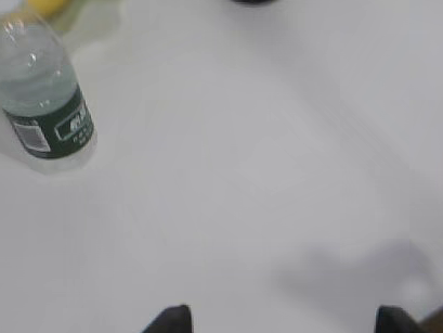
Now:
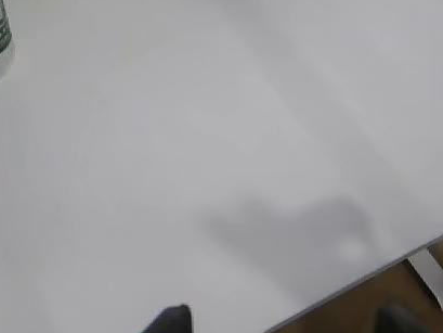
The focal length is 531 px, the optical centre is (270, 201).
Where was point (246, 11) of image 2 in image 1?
[293, 67]
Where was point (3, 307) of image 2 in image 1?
out of view
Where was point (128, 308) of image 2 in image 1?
out of view
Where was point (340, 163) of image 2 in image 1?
[395, 204]
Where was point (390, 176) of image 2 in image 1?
out of view
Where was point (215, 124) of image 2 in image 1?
[274, 181]
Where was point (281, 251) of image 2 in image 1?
[346, 296]
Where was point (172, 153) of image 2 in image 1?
[239, 213]
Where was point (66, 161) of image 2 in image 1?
[149, 232]
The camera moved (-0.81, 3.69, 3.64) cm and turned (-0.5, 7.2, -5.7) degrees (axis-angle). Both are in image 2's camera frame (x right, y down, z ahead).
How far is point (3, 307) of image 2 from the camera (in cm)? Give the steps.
In image 1: out of view, so can't triangulate
Depth by eye ~ 31.4 cm
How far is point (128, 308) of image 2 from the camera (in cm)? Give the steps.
In image 1: out of view, so can't triangulate
Depth by eye ~ 32.9 cm
